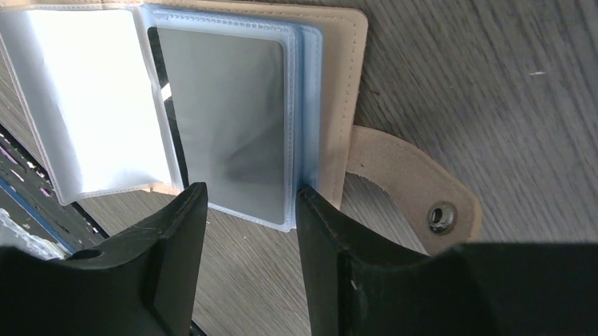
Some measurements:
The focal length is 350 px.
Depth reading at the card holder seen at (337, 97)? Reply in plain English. The card holder seen at (337, 97) sits about 11.9 cm away.
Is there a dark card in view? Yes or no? Yes
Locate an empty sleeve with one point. (89, 104)
